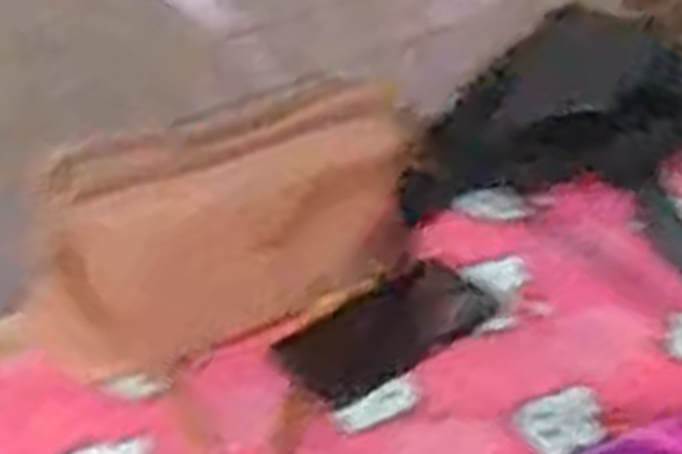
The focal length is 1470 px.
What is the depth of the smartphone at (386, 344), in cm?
106.4
